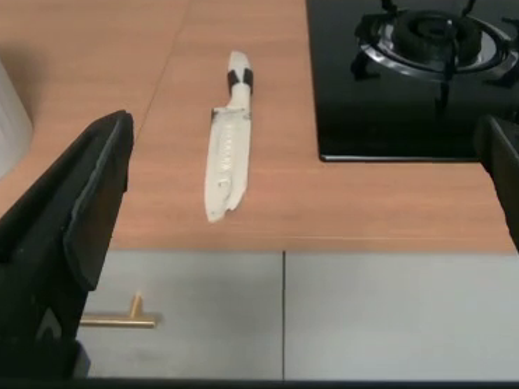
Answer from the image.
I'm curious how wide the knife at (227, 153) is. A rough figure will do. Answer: 4 cm
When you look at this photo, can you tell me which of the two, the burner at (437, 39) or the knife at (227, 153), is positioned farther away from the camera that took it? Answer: the burner
